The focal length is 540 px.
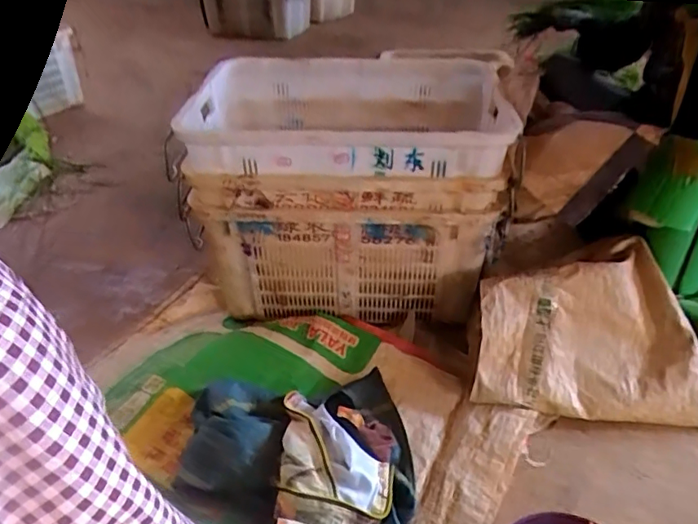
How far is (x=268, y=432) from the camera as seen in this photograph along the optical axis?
99.2 centimetres

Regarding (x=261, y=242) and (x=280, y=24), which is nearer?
(x=261, y=242)

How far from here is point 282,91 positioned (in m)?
1.260

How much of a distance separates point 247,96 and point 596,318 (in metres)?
0.969

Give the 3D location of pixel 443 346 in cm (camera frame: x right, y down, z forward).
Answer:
(21.7, 19.3, 124.1)

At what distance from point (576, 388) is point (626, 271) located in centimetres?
28.8

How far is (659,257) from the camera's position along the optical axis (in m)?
1.260

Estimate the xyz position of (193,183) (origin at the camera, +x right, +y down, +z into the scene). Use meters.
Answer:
(-0.304, -0.154, 1.060)

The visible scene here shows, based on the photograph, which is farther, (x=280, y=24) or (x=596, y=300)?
(x=280, y=24)

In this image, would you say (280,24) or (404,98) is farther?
(280,24)

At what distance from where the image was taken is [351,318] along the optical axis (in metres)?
1.259

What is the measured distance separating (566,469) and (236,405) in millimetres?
644

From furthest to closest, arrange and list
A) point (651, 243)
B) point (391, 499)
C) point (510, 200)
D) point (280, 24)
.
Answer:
point (280, 24)
point (651, 243)
point (510, 200)
point (391, 499)

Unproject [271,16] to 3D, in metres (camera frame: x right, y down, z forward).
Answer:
(-0.331, -1.051, 2.327)

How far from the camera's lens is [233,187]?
1.017 m

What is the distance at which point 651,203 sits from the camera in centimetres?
115.6

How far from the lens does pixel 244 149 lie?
3.289 feet

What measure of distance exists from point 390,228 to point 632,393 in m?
0.612

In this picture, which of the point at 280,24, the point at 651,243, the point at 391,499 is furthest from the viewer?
the point at 280,24

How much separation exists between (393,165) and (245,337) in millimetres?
533

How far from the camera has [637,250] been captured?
1252mm

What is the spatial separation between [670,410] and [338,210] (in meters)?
0.806

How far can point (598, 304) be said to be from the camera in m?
1.188
